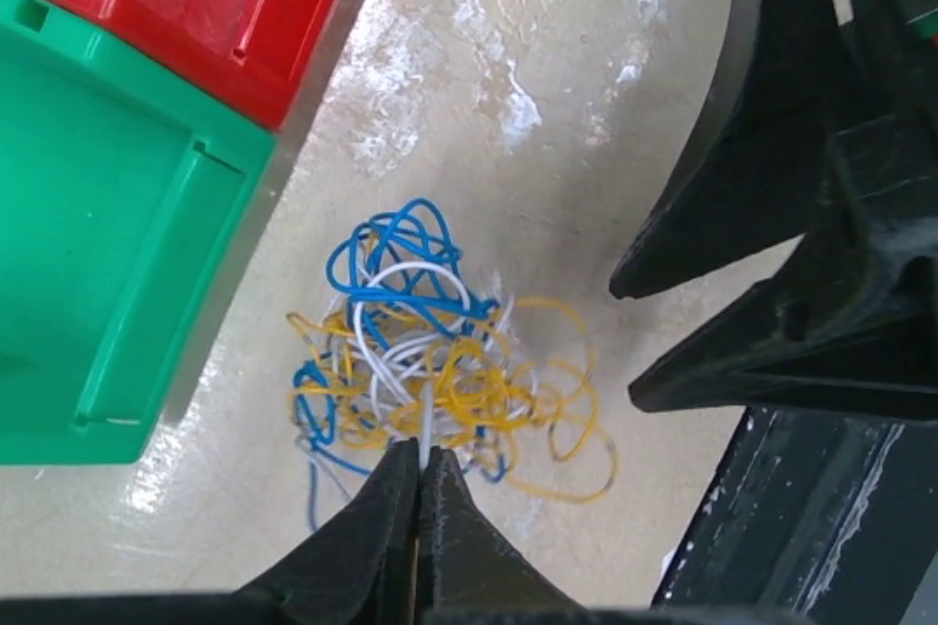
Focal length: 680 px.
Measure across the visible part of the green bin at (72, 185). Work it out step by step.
Physical size ≈ 12.7 cm
Edges: (82, 20), (82, 462)
Size in pixels = 462 − 20 = 442 px
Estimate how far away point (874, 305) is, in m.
0.116
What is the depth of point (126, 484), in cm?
25.8
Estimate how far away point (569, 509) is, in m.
0.283
